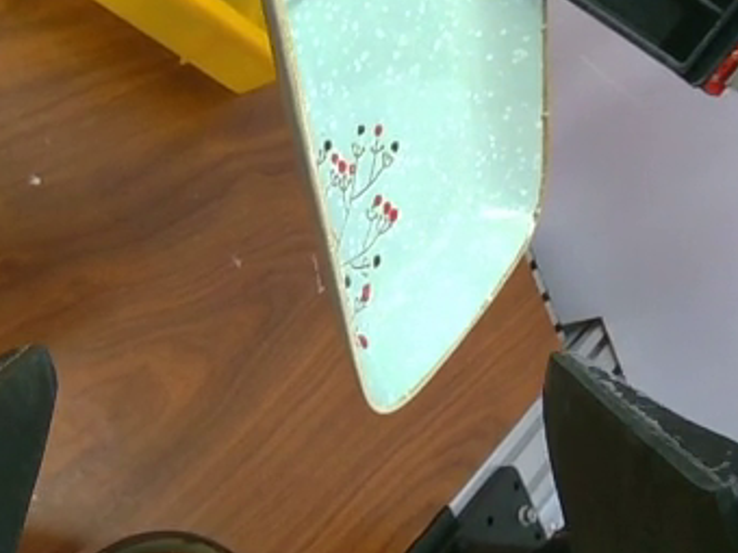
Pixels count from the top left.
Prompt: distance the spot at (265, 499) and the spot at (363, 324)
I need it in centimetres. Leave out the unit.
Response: 21.8

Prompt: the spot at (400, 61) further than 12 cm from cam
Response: yes

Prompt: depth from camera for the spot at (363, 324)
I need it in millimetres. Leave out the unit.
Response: 266

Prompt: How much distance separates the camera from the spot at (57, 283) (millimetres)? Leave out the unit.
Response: 384

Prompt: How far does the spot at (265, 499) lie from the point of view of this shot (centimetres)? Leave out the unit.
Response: 45.2

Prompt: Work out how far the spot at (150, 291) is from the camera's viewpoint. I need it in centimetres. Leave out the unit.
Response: 42.1

